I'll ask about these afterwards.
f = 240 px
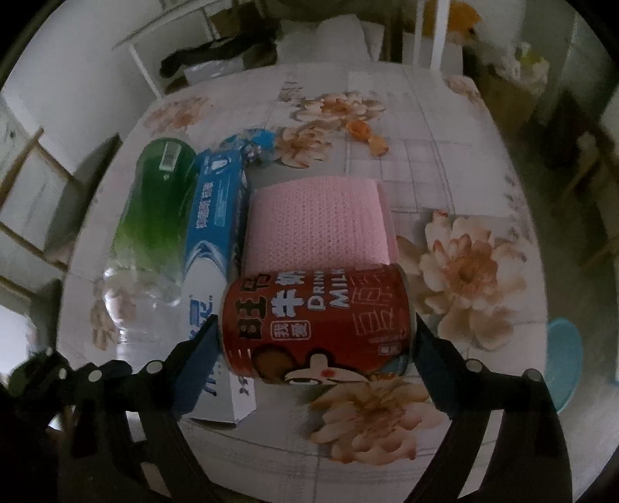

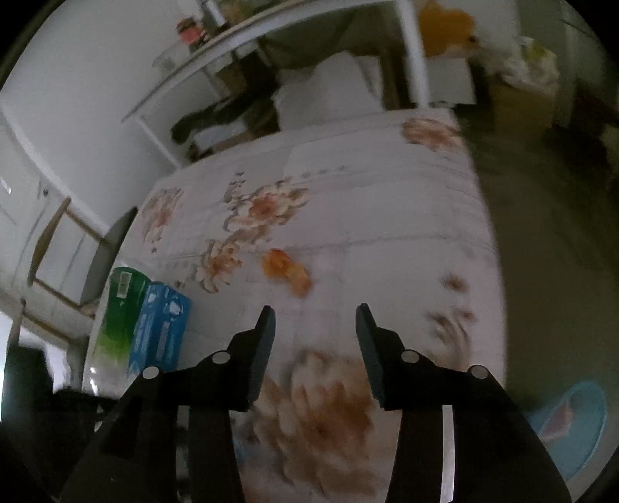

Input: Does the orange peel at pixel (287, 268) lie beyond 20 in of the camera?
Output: no
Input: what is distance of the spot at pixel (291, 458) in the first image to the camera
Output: 4.9 in
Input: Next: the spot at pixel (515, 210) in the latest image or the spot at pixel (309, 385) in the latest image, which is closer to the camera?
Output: the spot at pixel (309, 385) in the latest image
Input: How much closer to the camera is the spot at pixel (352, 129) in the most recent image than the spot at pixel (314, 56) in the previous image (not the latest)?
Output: 19.2 in
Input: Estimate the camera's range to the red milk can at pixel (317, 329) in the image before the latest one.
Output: 3.8 in
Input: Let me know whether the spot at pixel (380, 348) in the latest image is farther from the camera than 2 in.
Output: yes
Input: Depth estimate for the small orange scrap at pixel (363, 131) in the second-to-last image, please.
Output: 9.3 in
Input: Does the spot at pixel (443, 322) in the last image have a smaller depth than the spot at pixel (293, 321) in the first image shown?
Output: no
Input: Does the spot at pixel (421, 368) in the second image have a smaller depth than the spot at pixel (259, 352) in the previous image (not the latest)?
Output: yes
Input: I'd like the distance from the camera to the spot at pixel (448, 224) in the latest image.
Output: 7.1 in
